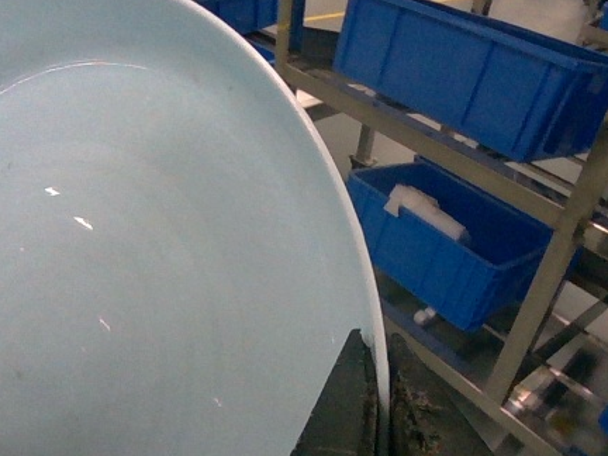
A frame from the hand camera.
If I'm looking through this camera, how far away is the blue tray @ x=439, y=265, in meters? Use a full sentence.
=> Looking through the camera, the blue tray @ x=439, y=265 is about 1.182 m away.
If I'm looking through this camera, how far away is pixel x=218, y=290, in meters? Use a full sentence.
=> Looking through the camera, pixel x=218, y=290 is about 0.120 m away.
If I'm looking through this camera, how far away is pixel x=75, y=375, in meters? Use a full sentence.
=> Looking through the camera, pixel x=75, y=375 is about 0.129 m away.
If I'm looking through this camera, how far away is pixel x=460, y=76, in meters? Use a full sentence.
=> Looking through the camera, pixel x=460, y=76 is about 0.935 m away.
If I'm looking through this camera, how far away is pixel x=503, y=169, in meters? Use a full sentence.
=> Looking through the camera, pixel x=503, y=169 is about 0.873 m away.
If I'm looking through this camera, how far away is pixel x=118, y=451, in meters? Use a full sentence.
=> Looking through the camera, pixel x=118, y=451 is about 0.123 m away.
